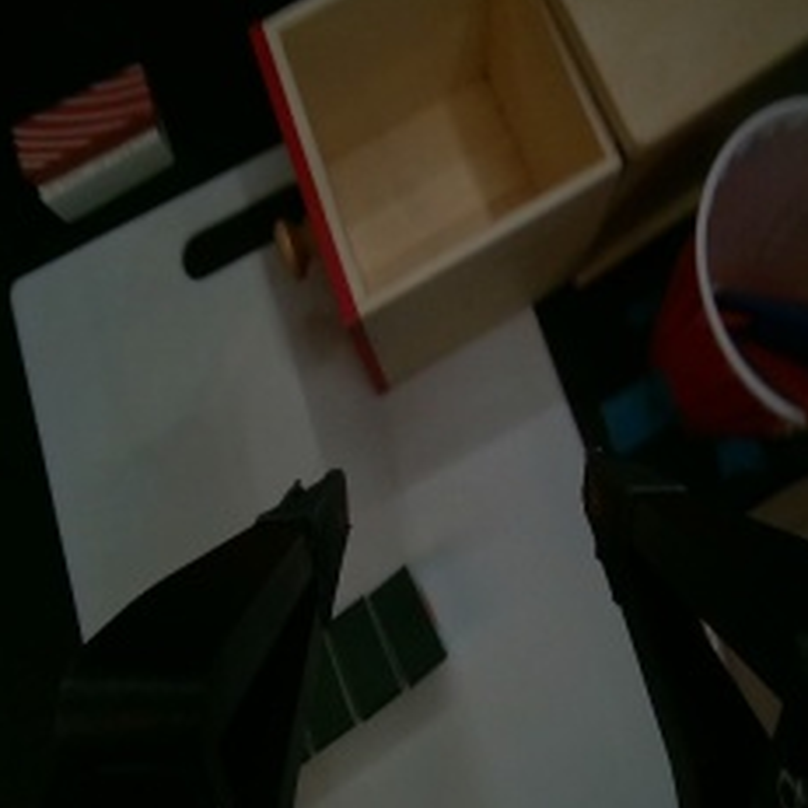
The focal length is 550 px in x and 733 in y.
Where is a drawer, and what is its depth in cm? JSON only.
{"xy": [477, 274], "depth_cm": 23.8}
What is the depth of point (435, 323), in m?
0.26
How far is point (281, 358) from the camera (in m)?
0.31
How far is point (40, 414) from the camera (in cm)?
30.1
